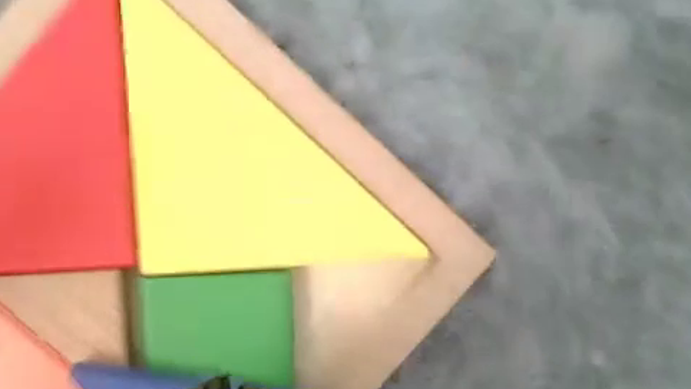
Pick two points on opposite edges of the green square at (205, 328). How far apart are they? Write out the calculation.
Real size ≈ 3.8 cm
Endpoints: (136, 328), (293, 328)
Size in the image = 293 - 136 = 157 px
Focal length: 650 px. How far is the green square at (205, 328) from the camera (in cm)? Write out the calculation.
Distance from the camera = focal length * real size / size in the image = 650 * 3.8 / 157 = 15.7 cm
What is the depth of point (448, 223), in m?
0.153
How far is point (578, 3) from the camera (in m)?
0.156
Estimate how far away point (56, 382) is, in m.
0.155
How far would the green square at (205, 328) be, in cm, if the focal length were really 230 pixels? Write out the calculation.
Distance from the camera = focal length * real size / size in the image = 230 * 3.8 / 157 = 5.6 cm
